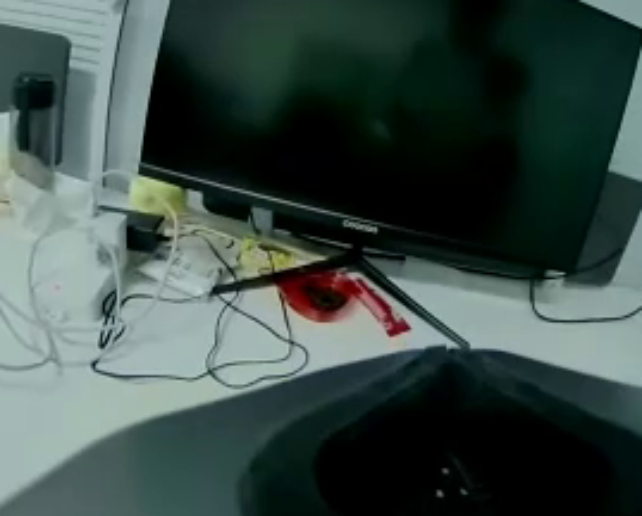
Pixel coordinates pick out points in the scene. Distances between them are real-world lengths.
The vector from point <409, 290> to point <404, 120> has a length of 26.5 cm.
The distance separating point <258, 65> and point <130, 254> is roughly 27.5 cm.
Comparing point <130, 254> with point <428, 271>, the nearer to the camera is point <130, 254>.
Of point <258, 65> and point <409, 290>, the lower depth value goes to point <258, 65>.
